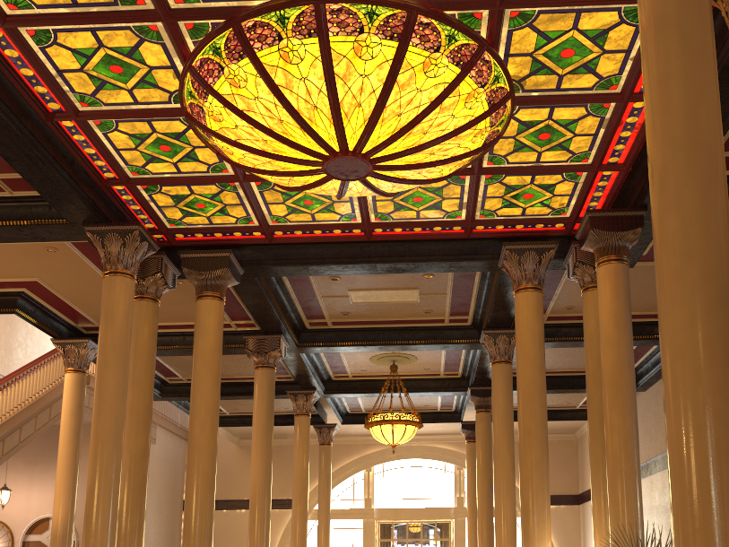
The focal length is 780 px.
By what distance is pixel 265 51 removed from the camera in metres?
6.40

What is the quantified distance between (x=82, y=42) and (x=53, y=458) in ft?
49.8

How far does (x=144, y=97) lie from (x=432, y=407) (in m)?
14.2

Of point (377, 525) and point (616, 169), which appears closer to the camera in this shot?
point (616, 169)

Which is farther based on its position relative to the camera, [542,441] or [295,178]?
[542,441]

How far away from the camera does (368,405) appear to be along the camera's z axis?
65.3ft

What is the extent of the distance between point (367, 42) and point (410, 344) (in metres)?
7.99

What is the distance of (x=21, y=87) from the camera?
7242mm

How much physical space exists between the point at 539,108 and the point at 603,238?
6.47 ft

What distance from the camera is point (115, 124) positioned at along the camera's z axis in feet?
25.6

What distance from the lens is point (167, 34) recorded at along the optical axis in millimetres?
6631

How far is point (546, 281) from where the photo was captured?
11.6 metres

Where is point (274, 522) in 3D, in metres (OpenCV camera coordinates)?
(-2.82, 8.01, 24.44)

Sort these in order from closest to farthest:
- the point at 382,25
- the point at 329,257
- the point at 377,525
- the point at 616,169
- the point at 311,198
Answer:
the point at 382,25
the point at 616,169
the point at 311,198
the point at 329,257
the point at 377,525

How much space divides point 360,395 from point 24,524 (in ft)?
29.6

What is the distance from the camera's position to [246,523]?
24.5 metres

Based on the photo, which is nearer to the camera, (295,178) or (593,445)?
(295,178)

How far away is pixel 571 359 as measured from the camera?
616 inches

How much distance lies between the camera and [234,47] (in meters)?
6.48

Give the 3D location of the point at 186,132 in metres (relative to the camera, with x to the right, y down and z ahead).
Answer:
(-1.72, -1.32, 7.93)

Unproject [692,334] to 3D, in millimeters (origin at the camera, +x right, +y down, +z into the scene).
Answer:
(1479, 267, 3455)

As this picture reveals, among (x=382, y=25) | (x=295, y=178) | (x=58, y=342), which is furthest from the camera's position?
(x=58, y=342)

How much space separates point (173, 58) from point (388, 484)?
19.6 meters
